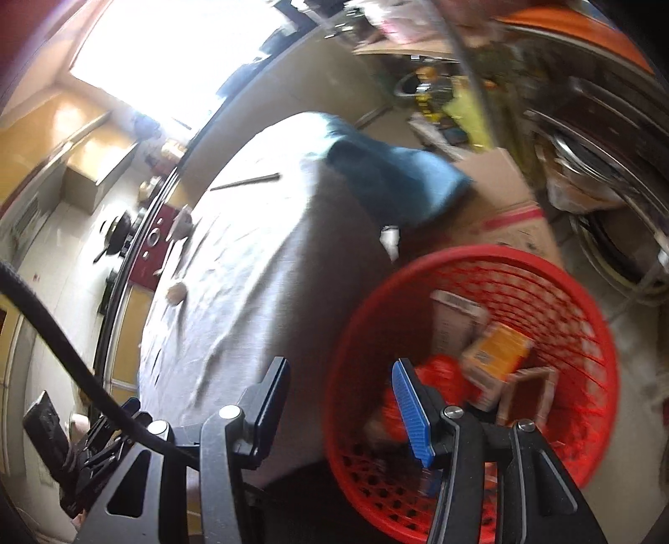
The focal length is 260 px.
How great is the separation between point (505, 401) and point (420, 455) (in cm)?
15.1

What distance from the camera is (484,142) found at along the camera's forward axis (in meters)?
0.46

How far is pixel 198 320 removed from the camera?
0.36 m

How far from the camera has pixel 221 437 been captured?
2.45 inches

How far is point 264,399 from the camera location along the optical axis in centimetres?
8.5

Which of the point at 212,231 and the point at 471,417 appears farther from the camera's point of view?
the point at 212,231

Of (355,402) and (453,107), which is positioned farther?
(453,107)

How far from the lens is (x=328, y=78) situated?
1.08 m

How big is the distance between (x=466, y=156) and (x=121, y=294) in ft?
4.39

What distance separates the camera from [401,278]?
22.0cm

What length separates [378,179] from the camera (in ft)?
0.95

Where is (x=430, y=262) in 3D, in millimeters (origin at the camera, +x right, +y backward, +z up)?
(78, -208, 28)

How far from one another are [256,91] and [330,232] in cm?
148.8

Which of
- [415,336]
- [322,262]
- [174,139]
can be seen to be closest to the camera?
[322,262]

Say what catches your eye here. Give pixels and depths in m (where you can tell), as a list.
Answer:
- white-clothed round table (251, 260): 0.302 m
- red plastic mesh basket (585, 335)
- orange carton (499, 350): 0.197 m

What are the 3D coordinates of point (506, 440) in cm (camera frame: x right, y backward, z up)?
(5.6, -6.2, -4.8)

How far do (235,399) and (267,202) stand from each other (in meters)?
0.26

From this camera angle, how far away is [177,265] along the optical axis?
633mm
